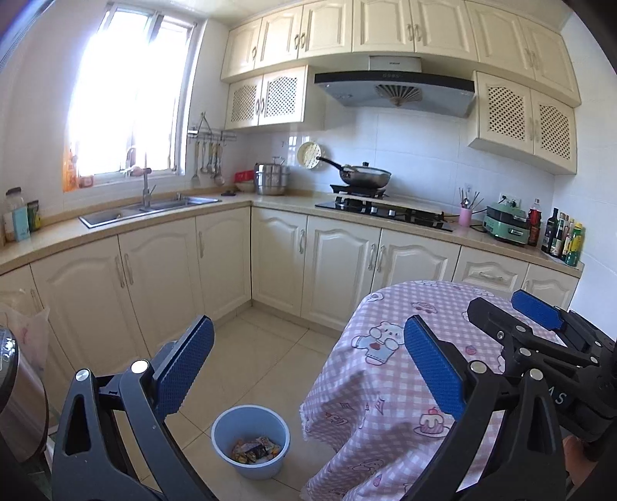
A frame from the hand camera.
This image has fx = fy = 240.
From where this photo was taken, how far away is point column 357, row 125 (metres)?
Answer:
I'd estimate 1.558 metres.
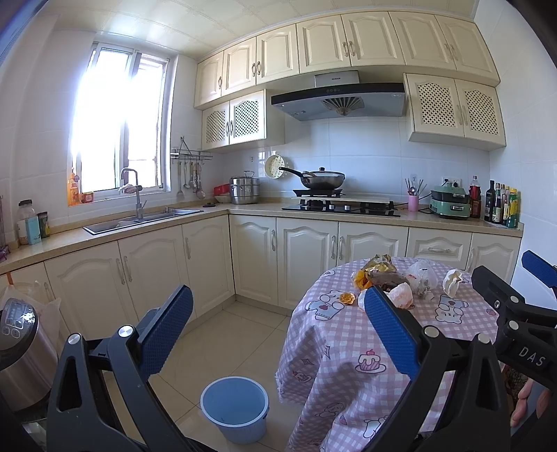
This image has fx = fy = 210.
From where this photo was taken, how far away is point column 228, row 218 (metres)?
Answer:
I'd estimate 1.588 metres.
